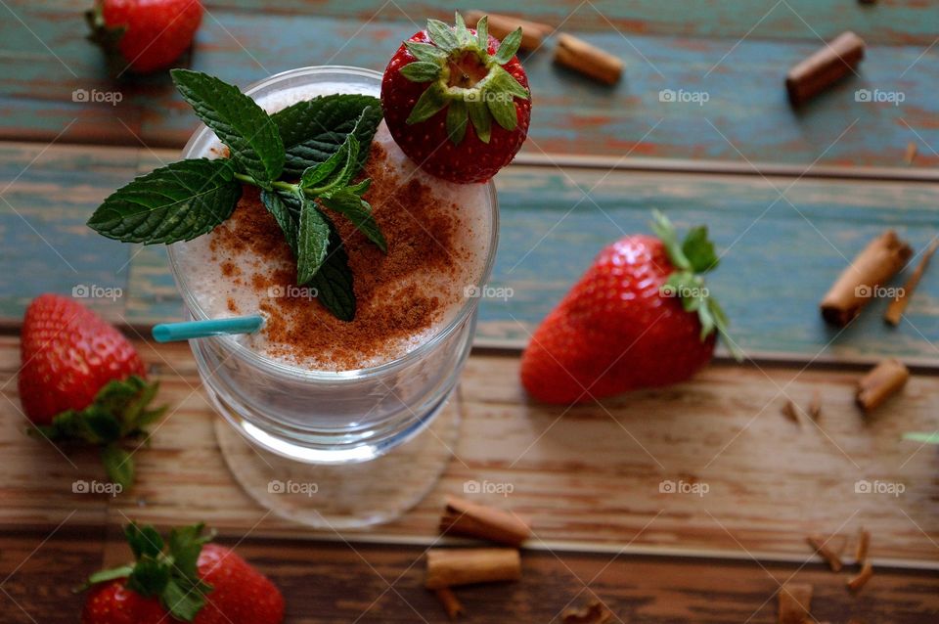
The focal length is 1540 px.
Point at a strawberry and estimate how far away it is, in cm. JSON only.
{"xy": [629, 320], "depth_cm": 42.3}
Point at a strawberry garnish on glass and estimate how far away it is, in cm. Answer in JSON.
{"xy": [458, 101], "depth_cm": 34.3}
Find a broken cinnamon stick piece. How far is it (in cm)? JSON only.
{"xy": [865, 278], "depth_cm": 45.6}
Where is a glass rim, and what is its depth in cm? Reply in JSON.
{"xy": [322, 373], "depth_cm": 35.6}
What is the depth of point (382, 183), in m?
0.366
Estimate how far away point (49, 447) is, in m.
0.425
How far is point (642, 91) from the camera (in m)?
0.469
